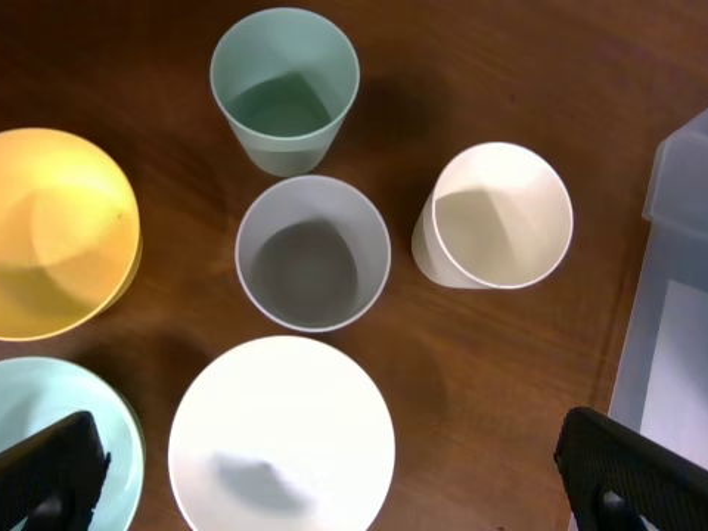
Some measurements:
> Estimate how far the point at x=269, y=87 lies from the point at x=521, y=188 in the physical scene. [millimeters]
It comes to 169 mm.
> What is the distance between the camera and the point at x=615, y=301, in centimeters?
Its depth is about 33.8 cm.
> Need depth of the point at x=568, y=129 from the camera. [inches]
Close to 14.1 in.
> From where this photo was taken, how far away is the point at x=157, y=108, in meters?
That's 0.324 m.
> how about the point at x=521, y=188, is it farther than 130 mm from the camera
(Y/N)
Y
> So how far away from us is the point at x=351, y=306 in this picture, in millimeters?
It's 290 mm away.
